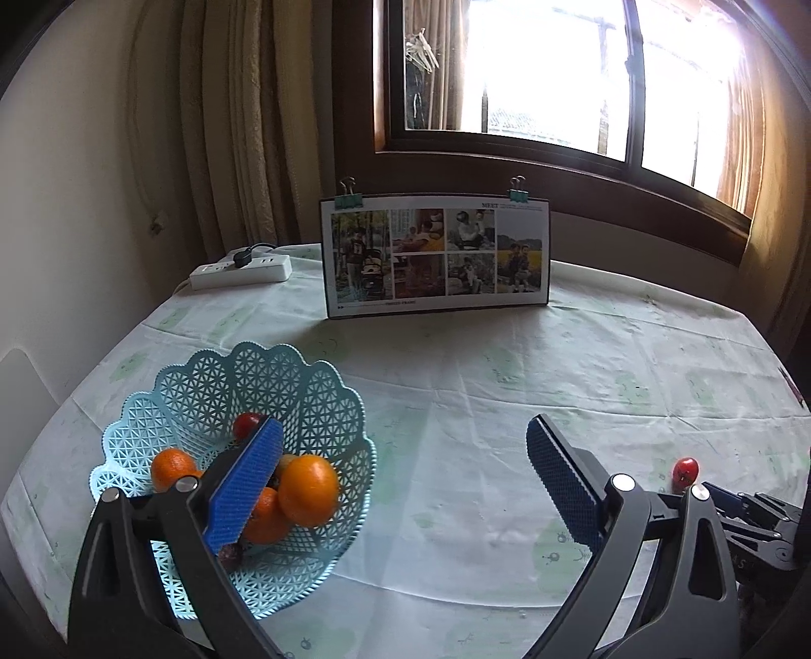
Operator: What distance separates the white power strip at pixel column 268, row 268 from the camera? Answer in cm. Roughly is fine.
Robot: 45
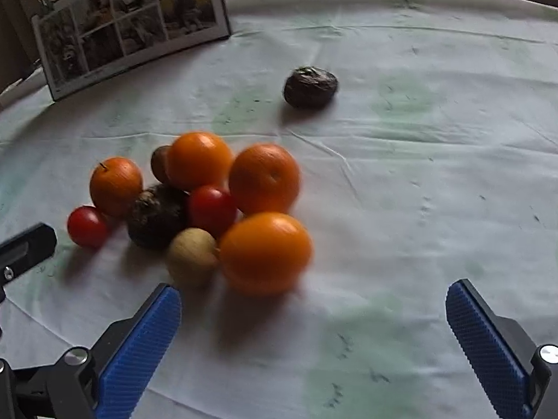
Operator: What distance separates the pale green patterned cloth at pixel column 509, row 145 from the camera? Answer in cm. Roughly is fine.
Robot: 19
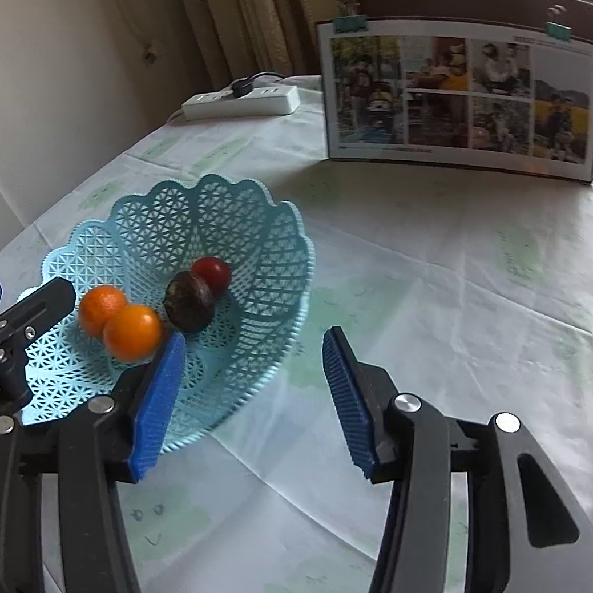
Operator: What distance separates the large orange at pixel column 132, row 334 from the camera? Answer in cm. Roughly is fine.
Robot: 21
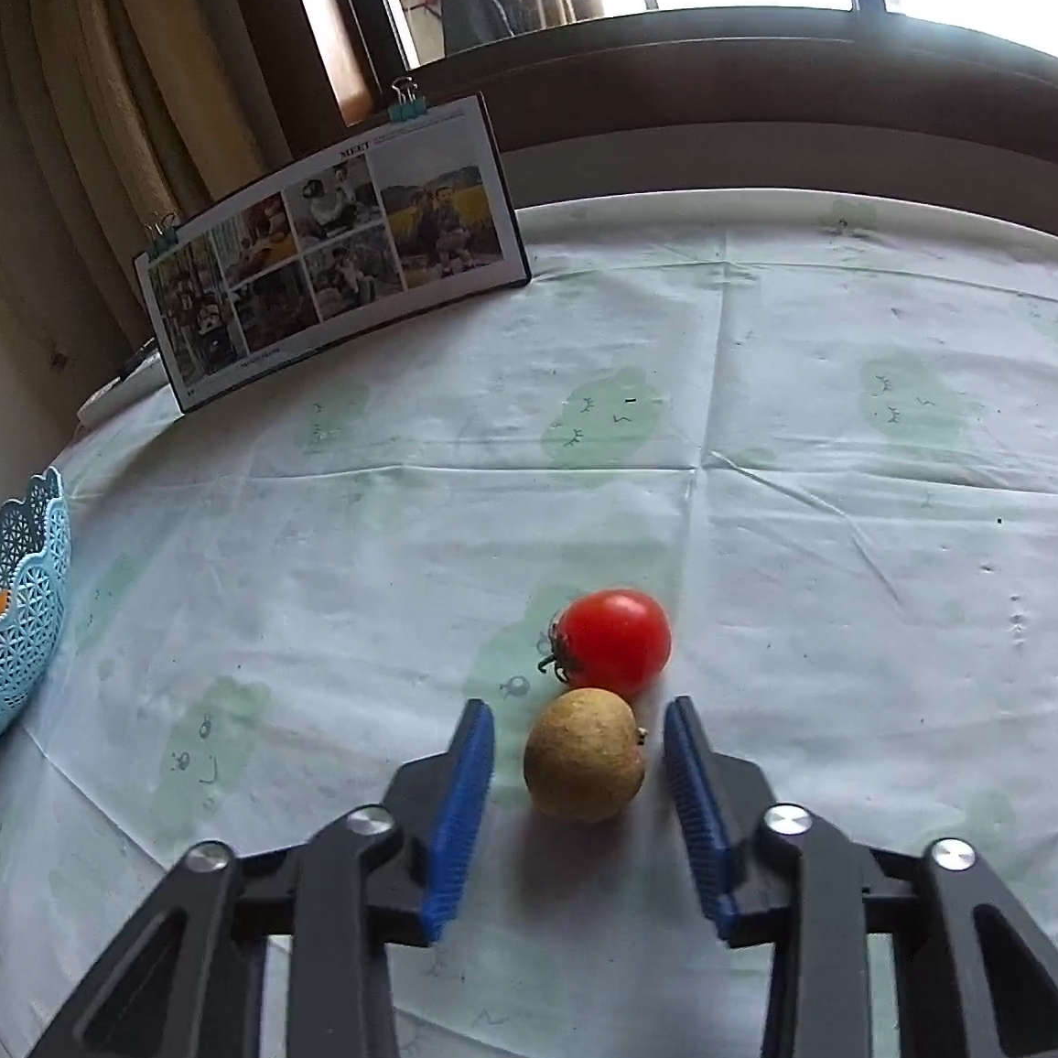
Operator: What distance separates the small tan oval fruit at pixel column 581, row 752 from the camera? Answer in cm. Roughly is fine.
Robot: 11
